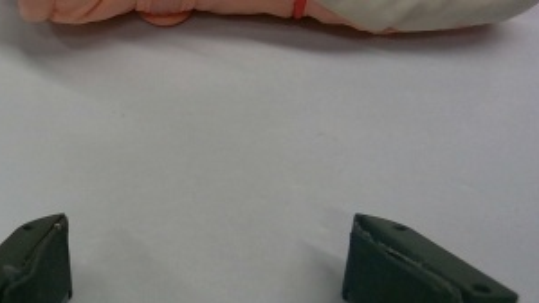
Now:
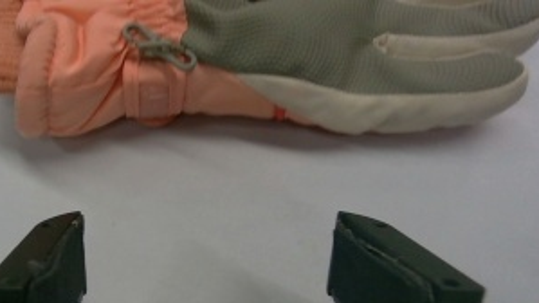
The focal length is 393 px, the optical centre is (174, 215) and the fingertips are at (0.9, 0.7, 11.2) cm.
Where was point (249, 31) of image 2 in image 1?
out of view
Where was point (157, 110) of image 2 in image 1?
[170, 4]
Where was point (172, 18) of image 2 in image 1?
out of view
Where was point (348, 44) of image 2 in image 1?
out of view
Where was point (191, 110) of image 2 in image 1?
[205, 6]
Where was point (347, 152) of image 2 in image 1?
[367, 54]
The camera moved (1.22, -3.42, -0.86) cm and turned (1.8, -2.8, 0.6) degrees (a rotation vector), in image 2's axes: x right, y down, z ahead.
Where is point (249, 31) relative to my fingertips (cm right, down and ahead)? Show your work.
Same point in image 1: out of view, so can't triangulate
Depth: about 12.9 cm
Right of the camera = (x - centre x) * depth / focal length = (249 - 174) * 12.9 / 393 = 2.5 cm
Down from the camera = (y - centre y) * depth / focal length = (31 - 215) * 12.9 / 393 = -6.0 cm
From the fingertips = (right, down, depth) - fingertips = (2.5, -6.0, 12.9) - (0.9, 0.7, 11.2) = (1.6, -6.7, 1.7) cm
Between the fingers? no
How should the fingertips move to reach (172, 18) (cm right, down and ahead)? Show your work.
Same point in image 1: out of view, so can't triangulate
Depth: about 13.4 cm
Right of the camera = (x - centre x) * depth / focal length = (172 - 174) * 13.4 / 393 = -0.1 cm
Down from the camera = (y - centre y) * depth / focal length = (18 - 215) * 13.4 / 393 = -6.7 cm
From the fingertips = (right, down, depth) - fingertips = (-0.1, -6.7, 13.4) - (0.9, 0.7, 11.2) = (-1.0, -7.4, 2.2) cm
Between the fingers? no
